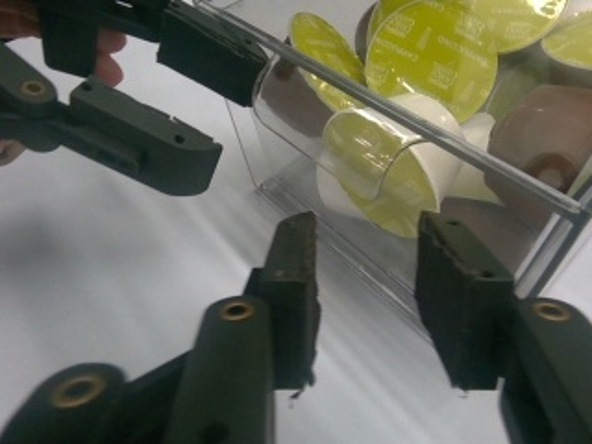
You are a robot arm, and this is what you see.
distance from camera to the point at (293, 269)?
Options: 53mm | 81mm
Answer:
81mm
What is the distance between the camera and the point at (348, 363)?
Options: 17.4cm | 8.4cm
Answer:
17.4cm
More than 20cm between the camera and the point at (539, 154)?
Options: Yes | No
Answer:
No
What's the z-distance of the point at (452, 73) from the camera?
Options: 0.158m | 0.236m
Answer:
0.158m
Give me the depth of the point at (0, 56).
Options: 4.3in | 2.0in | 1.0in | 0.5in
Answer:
4.3in
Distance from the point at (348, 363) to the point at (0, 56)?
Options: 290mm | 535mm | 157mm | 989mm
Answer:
157mm
